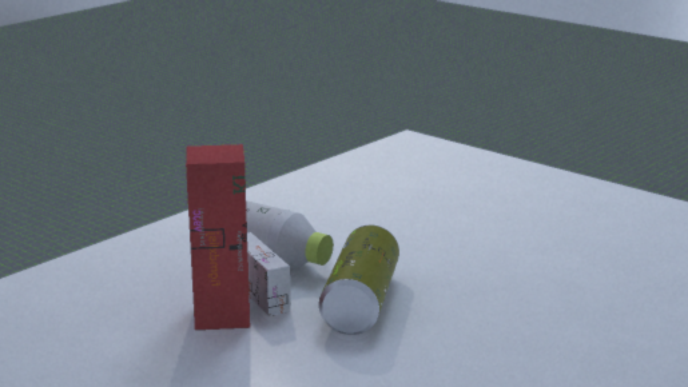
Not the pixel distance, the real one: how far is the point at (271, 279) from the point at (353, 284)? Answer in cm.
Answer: 8.3 centimetres
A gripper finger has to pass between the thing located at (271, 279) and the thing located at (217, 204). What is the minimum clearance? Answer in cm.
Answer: 0.6 centimetres
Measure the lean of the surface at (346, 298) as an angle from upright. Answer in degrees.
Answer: 0°
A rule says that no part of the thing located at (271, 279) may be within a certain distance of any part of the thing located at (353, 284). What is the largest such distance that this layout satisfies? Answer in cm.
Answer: 3.3 centimetres
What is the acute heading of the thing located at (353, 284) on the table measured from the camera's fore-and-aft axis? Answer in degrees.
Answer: 10°
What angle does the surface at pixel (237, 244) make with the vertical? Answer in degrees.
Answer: 0°
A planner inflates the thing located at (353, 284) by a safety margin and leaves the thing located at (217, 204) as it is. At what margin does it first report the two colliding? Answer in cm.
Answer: 6.1 centimetres
